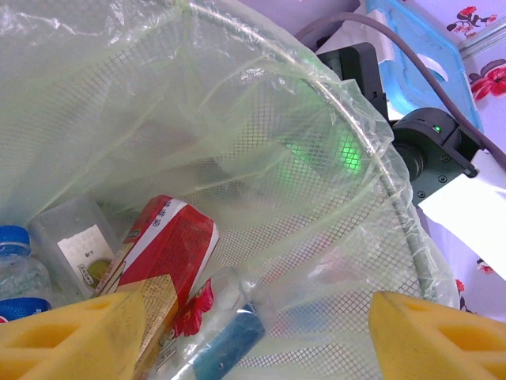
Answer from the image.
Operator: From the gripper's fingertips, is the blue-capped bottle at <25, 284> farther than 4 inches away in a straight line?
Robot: Yes.
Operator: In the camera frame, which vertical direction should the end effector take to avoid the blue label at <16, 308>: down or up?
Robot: Up.
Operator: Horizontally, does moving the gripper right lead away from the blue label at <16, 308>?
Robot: Yes.
